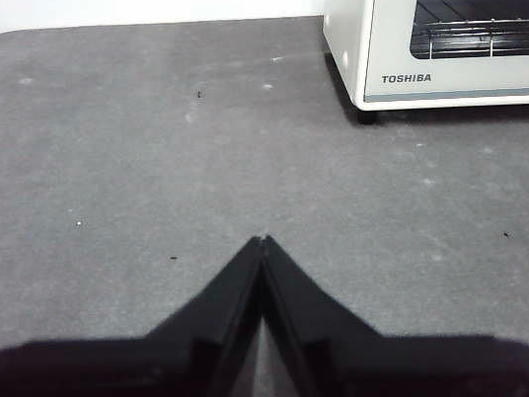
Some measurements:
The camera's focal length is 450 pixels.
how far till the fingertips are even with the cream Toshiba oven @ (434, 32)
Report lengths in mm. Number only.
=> 269
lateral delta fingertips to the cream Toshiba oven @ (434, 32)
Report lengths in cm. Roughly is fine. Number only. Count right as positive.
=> 14
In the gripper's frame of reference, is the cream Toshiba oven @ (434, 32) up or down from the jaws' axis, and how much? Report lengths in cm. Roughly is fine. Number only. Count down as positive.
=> -4
